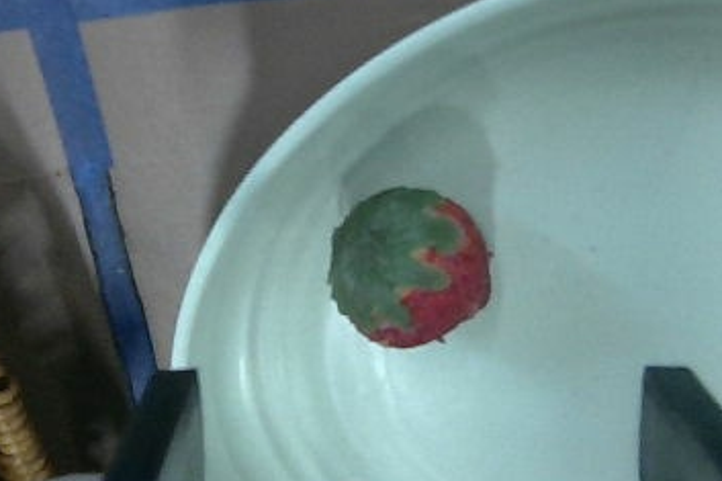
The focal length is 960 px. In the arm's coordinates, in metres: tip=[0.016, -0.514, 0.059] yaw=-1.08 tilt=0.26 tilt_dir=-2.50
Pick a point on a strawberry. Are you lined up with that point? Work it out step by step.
Strawberry: pixel (408, 269)
Spot straight below the gripper: (412, 328)
Gap right in the picture ≈ -0.001 m
Gap up in the picture ≈ 0.012 m
Picture right, in the arm's axes = (cos(yaw), sin(yaw)) = (cos(-1.08), sin(-1.08)) = (0.471, -0.882)
Picture up, in the arm's axes = (-sin(yaw), cos(yaw)) = (0.882, 0.471)
Move = gap right × picture right + gap up × picture up = -0.001 × (0.471, -0.882) + 0.012 × (0.882, 0.471) = (0.010, 0.007) m
New position = tip + move = (0.016, -0.514) + (0.010, 0.007) = (0.026, -0.507) m
Length of the move = √(0.010² + 0.007²) = 0.012 m
Lined up (within 0.02 m)? 0.012 < 0.02, so yes
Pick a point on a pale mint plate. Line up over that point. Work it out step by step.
Pale mint plate: pixel (716, 156)
Spot straight below the gripper: (412, 328)
Gap right in the picture ≈ 0.062 m
Gap up in the picture ≈ 0.022 m
Picture right, in the arm's axes = (cos(yaw), sin(yaw)) = (cos(-1.08), sin(-1.08)) = (0.471, -0.882)
Picture up, in the arm's axes = (-sin(yaw), cos(yaw)) = (0.882, 0.471)
Move = gap right × picture right + gap up × picture up = 0.062 × (0.471, -0.882) + 0.022 × (0.882, 0.471) = (0.049, -0.044) m
New position = tip + move = (0.016, -0.514) + (0.049, -0.044) = (0.065, -0.558) m
Length of the move = √(0.049² + (-0.044)²) = 0.066 m
Lined up before the move (within 0.02 m)? 0.066 ≥ 0.02, so no
